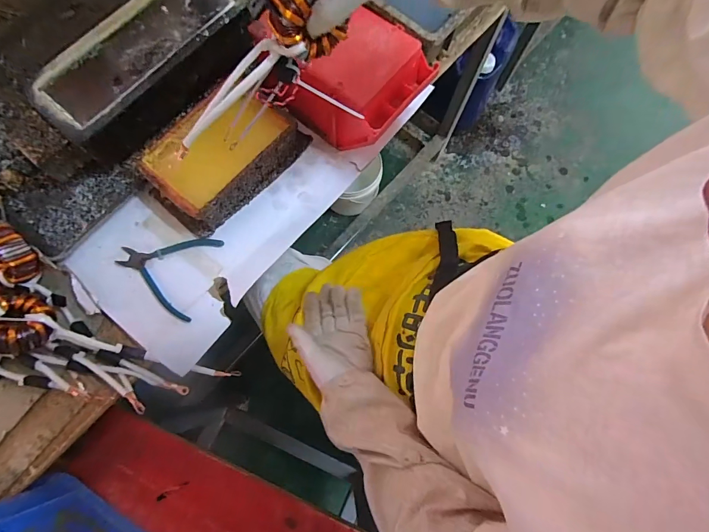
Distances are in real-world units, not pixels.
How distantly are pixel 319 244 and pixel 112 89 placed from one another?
0.898m

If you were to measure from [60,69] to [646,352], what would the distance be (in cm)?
74.6

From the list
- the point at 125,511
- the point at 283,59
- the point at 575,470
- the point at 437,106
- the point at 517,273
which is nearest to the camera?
the point at 575,470

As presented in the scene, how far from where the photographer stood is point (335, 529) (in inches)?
20.38

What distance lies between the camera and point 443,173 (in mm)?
1500

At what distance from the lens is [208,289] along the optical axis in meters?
0.530

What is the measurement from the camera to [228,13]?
0.567 m

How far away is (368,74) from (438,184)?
102.0 cm

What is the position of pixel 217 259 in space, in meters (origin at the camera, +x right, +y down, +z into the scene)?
(-0.203, -0.009, 0.543)

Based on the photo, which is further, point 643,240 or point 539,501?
point 643,240

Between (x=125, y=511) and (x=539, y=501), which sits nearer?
(x=539, y=501)

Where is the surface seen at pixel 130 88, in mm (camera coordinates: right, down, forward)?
(-317, -249, 521)

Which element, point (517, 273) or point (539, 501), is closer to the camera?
point (539, 501)

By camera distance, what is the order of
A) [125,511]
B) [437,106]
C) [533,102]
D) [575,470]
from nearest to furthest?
[575,470]
[125,511]
[437,106]
[533,102]

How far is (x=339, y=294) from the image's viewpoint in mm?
513

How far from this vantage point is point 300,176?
23.06 inches

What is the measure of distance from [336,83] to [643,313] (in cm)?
43.9

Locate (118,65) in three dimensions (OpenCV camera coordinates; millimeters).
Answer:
(-346, -291, 541)

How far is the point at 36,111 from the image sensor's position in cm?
51.5

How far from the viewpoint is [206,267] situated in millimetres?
539

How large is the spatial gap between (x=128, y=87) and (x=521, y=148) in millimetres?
1429

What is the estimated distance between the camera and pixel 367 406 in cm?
41.8

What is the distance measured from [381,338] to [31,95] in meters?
0.600
